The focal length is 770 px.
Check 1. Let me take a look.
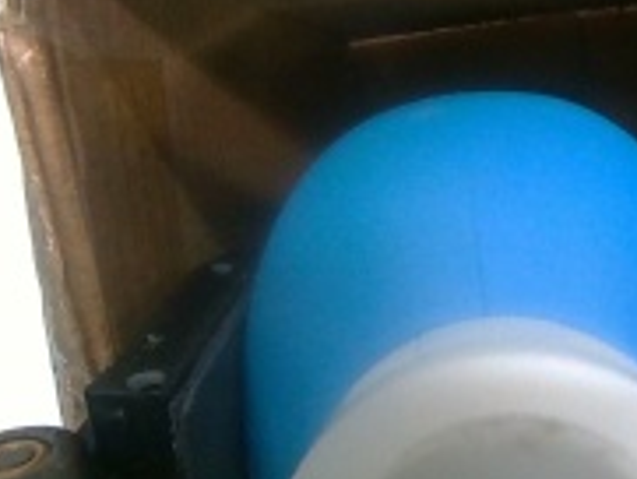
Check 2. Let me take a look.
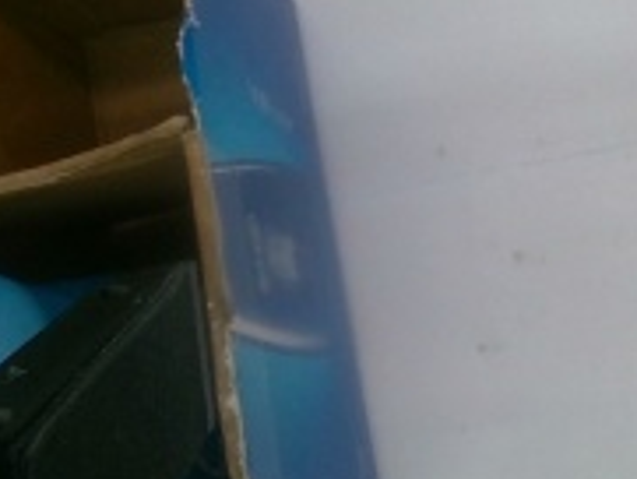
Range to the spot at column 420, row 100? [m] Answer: 0.319 metres.
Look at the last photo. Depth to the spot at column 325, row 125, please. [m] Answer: 0.326 metres.
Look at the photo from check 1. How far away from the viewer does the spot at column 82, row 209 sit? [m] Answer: 0.099 metres.
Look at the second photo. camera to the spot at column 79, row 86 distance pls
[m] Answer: 0.322 metres.
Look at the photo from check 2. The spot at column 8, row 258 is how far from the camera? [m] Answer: 0.253 metres.
